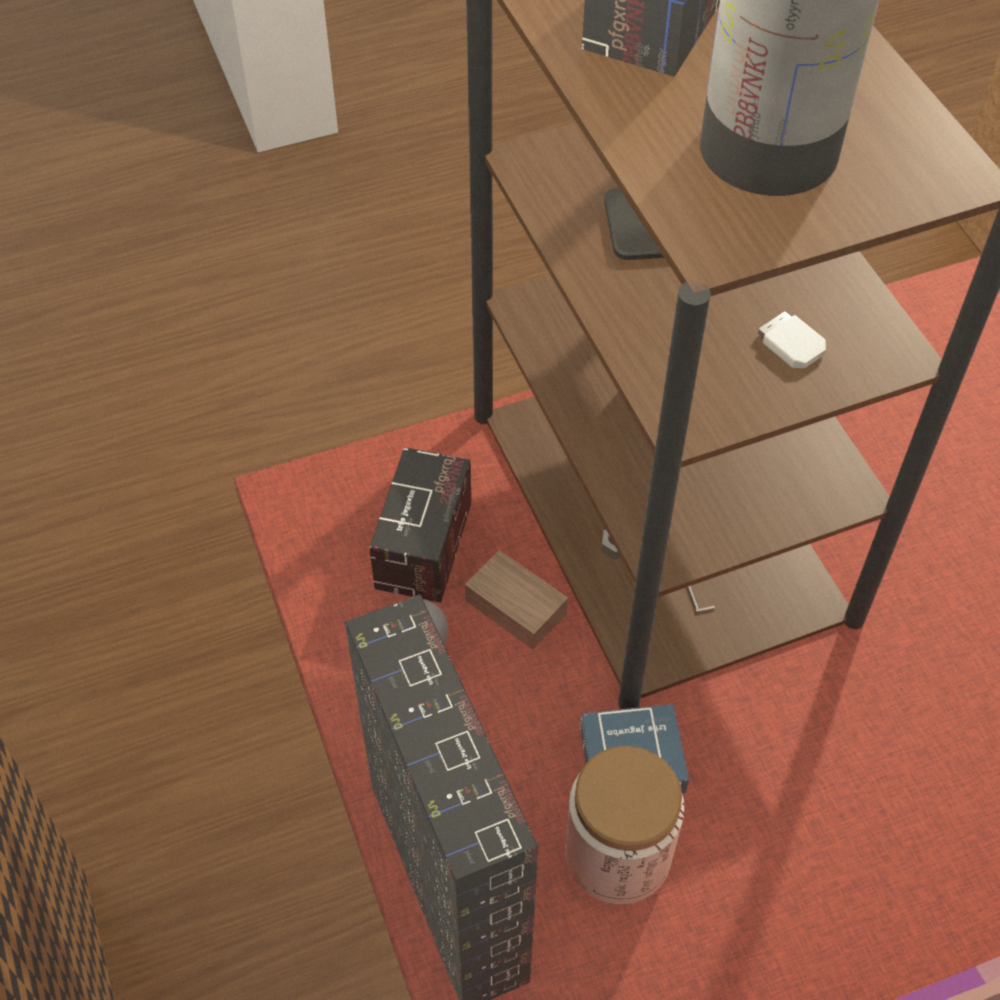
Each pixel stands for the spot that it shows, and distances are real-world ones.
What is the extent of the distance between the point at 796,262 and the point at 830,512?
1.158 feet

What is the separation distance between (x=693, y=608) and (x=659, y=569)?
9.76 inches

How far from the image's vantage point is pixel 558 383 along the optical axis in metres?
1.246

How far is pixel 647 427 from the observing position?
1004mm

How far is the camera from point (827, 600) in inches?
51.90

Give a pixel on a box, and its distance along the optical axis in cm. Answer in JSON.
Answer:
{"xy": [445, 800], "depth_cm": 92.1}

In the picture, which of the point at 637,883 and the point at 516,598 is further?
the point at 516,598

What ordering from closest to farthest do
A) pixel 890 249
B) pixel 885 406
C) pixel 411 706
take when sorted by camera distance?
pixel 411 706
pixel 885 406
pixel 890 249

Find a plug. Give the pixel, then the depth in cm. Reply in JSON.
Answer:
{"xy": [793, 340], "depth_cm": 103.8}

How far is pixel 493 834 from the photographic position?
35.73 inches

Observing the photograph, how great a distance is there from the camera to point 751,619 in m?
1.307

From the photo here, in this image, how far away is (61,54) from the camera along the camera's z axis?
2.988 meters

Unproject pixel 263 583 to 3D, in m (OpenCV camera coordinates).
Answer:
(-0.365, 0.129, 2.248)

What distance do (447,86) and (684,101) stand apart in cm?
208.1

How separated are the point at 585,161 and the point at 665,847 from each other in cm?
53.8

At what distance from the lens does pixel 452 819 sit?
0.913 meters

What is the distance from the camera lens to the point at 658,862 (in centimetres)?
110.4

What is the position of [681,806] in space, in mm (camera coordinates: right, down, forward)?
(137, 232, 1101)
